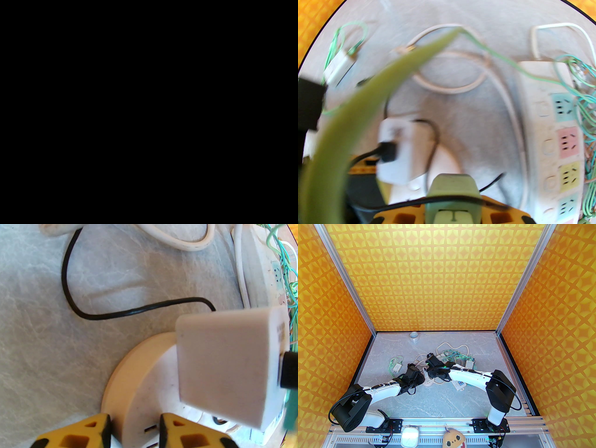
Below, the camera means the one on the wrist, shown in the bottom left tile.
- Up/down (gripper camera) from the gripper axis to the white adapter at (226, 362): Up
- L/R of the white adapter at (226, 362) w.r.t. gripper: Right
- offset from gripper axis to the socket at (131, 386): Right 0.7 cm, up 1.7 cm
